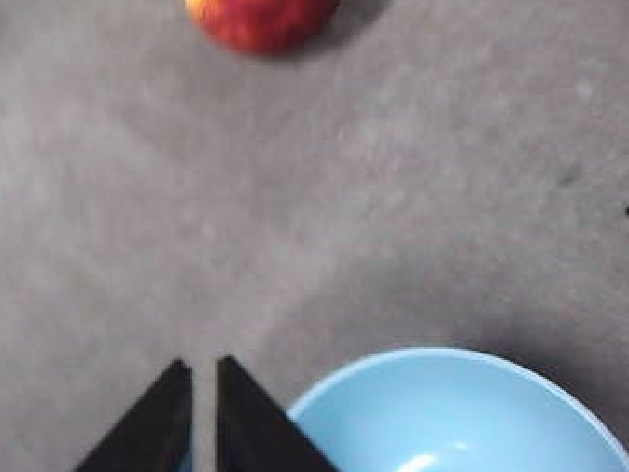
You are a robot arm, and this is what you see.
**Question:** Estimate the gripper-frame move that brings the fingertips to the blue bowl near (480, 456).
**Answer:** 0.098 metres to the right / 0.125 metres down / 0.138 metres forward.

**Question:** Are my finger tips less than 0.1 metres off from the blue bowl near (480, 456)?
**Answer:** No.

